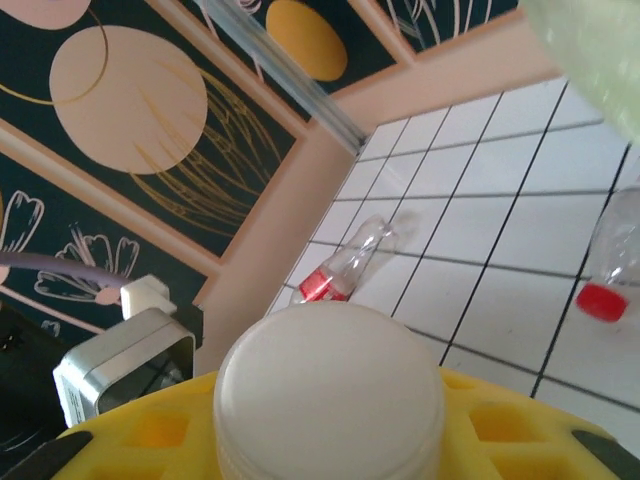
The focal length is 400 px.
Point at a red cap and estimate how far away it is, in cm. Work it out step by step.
Position in the image: (596, 300)
Opposite edges: (594, 316), (608, 289)
Span in the image = sqrt((608 - 594)^2 + (316 - 289)^2) = 30 px
True span: about 2.4 cm
Depth = focal length * true span / span in the image = 400 * 2.4 / 30 = 32.0 cm
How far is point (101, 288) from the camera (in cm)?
67.6
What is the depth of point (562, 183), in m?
0.439
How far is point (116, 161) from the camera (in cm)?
67.8
